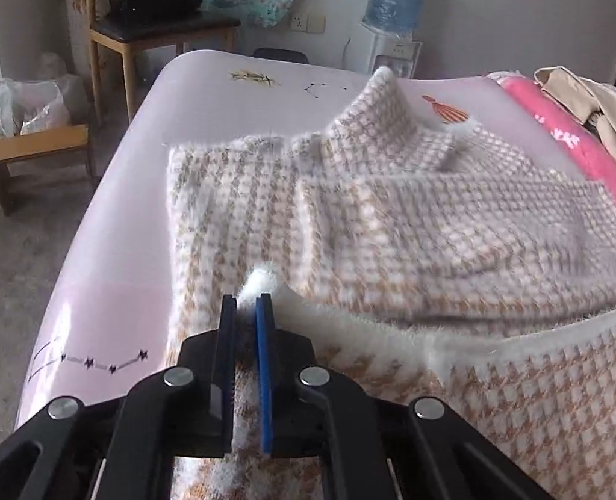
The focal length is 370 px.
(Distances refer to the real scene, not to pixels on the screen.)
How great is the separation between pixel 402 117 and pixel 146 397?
0.370 meters

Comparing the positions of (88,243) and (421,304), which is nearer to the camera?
(421,304)

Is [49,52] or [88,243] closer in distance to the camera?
[88,243]

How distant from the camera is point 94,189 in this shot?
0.895 m

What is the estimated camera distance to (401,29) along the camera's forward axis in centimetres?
143.1

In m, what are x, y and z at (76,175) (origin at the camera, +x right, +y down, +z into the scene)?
(-0.640, -0.201, 0.868)

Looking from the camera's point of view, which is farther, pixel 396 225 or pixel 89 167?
pixel 89 167

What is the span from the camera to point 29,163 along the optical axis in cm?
82.7

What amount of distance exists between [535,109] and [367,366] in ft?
2.118

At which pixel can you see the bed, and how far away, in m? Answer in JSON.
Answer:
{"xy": [123, 217], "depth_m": 0.243}

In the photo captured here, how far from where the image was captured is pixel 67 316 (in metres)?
0.182

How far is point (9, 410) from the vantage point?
487mm

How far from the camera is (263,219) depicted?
0.240 metres

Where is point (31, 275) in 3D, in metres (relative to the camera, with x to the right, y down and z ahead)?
(-0.650, 0.076, 0.700)

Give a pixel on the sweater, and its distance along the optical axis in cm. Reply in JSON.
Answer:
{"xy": [395, 217], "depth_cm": 24.8}

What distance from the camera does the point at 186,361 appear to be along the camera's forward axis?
8.6 centimetres

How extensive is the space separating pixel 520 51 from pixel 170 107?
7.512ft

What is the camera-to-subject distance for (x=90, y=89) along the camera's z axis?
4.001 feet

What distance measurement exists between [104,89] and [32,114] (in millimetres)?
311
